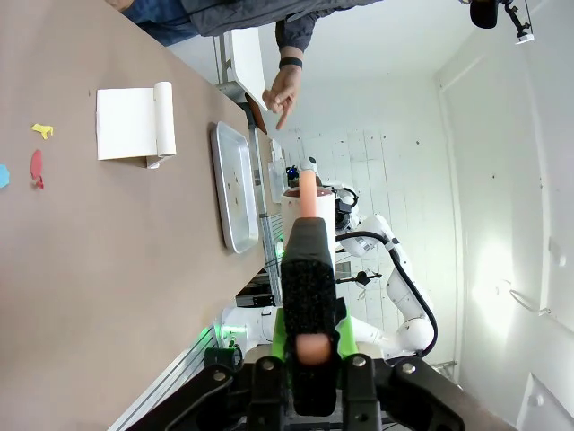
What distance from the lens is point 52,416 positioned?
0.231 metres

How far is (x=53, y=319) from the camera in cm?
27.4

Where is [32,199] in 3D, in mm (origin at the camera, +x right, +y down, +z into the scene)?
(-265, -21, 267)

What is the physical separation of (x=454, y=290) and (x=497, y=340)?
3.445 feet

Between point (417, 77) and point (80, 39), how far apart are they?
13.006ft

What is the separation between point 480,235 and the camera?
9.977ft

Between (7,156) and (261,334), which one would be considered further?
(261,334)

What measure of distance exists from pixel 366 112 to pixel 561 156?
239.0 cm

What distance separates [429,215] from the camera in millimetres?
3644

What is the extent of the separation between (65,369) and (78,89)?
342 millimetres

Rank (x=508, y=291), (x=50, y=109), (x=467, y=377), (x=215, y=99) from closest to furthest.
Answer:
(x=50, y=109) < (x=215, y=99) < (x=508, y=291) < (x=467, y=377)

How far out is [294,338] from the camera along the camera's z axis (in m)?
0.114

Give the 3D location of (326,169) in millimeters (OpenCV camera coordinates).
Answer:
(473, -602, 3801)

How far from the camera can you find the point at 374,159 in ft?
12.129

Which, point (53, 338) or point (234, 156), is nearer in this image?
point (53, 338)

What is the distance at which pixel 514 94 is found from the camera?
2.007 metres

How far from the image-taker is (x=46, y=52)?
0.893 ft

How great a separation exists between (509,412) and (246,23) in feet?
12.066

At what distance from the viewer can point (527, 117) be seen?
190.6 centimetres

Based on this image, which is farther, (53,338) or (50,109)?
(50,109)

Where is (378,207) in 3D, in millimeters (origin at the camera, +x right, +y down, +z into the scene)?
(1076, -146, 3745)

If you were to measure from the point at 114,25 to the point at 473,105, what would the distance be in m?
3.269

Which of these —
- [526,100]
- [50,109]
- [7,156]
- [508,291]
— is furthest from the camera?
[508,291]
